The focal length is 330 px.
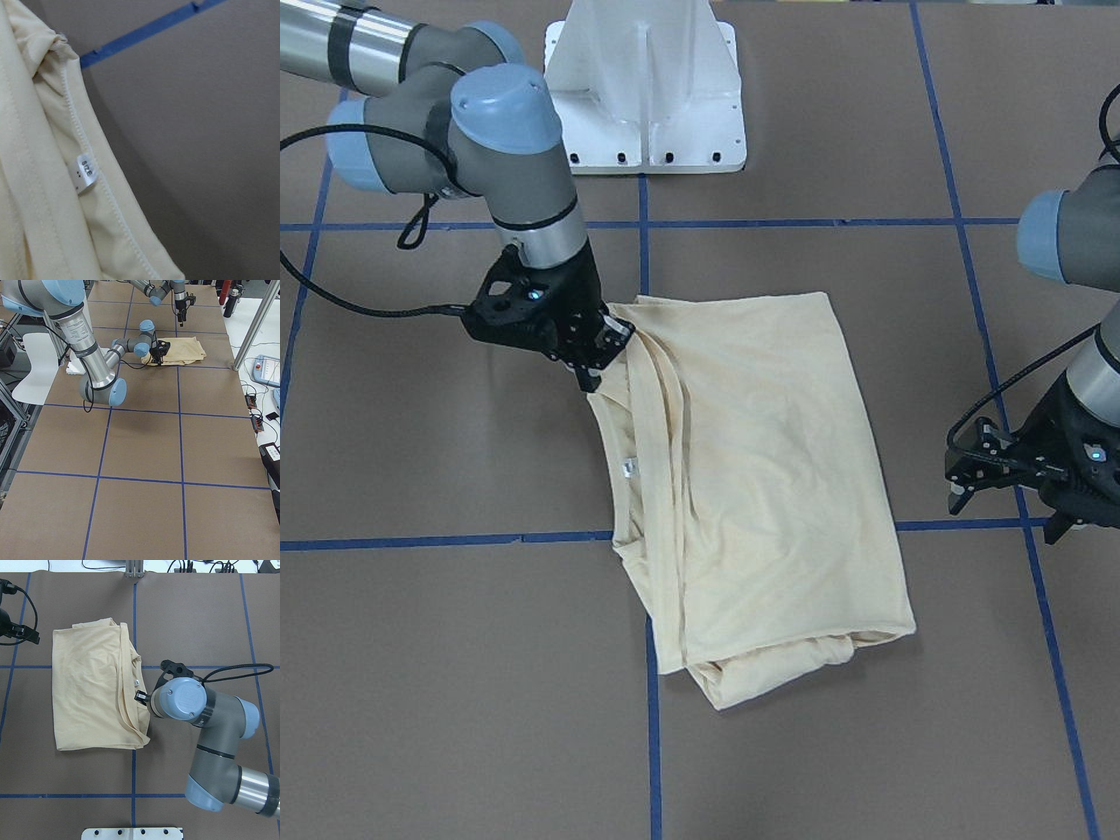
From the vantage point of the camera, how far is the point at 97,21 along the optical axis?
23.8cm

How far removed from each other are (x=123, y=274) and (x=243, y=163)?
9.2 centimetres

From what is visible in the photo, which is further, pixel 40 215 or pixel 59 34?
pixel 59 34

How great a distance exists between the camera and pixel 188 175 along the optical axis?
20.2cm

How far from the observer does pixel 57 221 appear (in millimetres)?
180

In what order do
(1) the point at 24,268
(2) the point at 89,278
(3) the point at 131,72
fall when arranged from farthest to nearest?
(3) the point at 131,72 → (1) the point at 24,268 → (2) the point at 89,278

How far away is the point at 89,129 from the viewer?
20.6 centimetres

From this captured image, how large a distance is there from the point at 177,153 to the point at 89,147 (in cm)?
5.4

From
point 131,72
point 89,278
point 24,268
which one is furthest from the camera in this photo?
point 131,72

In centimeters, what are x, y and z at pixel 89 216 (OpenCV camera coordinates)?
(-2.8, 4.4, 19.1)

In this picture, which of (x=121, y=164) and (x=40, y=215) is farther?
(x=121, y=164)

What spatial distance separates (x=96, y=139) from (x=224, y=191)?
0.083 m

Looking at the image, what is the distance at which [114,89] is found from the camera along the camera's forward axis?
22.5cm

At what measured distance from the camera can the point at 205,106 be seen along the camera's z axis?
8.13 inches

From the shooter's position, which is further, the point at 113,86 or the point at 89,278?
the point at 113,86

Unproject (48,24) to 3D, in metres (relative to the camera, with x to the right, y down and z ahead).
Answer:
(-0.069, -0.087, 0.249)

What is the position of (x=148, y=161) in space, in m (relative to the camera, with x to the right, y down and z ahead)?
(0.005, 0.013, 0.209)

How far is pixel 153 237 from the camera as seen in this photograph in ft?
0.578

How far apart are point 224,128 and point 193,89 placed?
0.032 m

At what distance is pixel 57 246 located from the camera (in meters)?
0.177

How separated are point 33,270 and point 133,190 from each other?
73mm

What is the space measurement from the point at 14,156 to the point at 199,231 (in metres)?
0.116

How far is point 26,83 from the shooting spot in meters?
0.212
